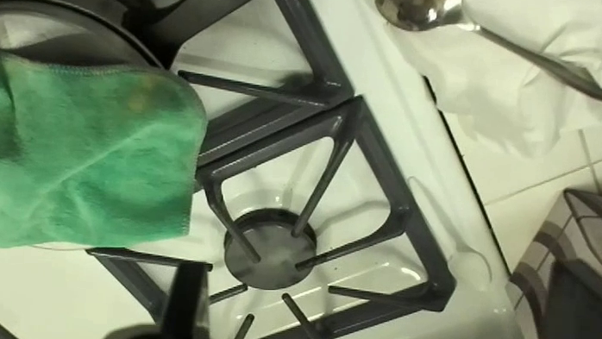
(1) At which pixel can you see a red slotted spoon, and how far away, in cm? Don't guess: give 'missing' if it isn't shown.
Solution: missing
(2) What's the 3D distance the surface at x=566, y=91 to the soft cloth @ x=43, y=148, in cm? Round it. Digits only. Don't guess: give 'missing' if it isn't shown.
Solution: 34
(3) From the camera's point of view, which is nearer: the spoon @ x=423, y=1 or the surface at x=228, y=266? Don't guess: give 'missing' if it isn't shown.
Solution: spoon @ x=423, y=1
